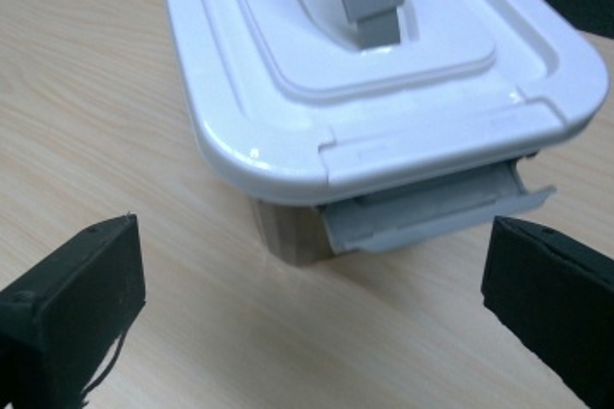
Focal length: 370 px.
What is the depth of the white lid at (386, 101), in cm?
14.0
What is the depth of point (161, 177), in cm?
28.7
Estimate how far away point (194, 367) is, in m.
0.216
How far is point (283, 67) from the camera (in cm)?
15.0
